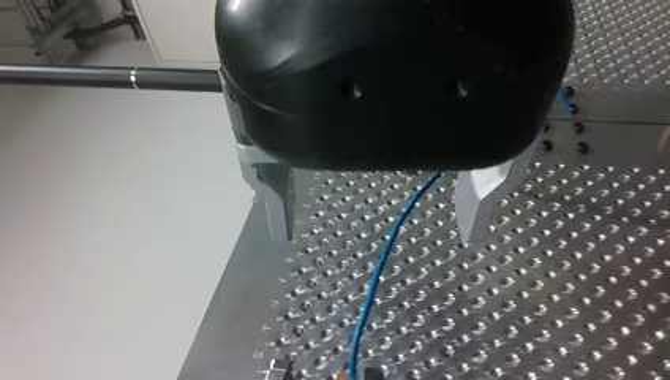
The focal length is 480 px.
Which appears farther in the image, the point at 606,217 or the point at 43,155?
the point at 43,155

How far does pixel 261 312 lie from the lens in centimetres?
34.5

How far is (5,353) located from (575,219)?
1340 millimetres

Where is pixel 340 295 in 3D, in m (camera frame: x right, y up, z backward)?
(0.001, -0.068, -0.347)

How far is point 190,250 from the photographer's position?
4.421 feet

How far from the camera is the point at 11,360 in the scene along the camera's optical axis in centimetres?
116.9

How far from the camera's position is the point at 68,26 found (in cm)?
200.4

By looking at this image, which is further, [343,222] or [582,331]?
[343,222]

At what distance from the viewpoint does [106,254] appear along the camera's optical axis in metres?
1.36

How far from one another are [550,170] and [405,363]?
0.737ft

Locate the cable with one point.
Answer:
[387,252]

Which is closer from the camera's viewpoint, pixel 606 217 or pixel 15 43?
pixel 606 217

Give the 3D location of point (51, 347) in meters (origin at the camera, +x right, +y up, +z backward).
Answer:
(-0.708, -0.361, -1.185)

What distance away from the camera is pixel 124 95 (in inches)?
74.94

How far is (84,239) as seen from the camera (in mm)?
1407

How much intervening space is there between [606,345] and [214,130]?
61.19 inches

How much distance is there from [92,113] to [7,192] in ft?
1.40

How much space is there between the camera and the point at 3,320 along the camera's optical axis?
124.8 cm
